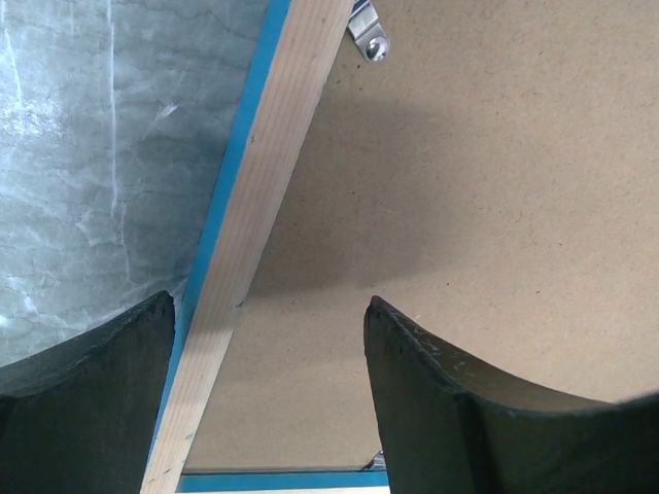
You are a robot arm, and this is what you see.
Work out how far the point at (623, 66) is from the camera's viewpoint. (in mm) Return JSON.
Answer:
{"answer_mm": 151}
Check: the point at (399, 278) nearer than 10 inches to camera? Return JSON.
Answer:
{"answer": true}
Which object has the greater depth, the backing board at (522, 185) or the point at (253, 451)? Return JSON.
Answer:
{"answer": "point at (253, 451)"}
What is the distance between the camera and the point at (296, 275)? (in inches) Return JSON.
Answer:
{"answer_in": 6.3}
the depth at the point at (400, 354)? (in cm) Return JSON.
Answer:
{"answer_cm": 10.4}
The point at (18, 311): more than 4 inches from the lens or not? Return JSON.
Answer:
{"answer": true}
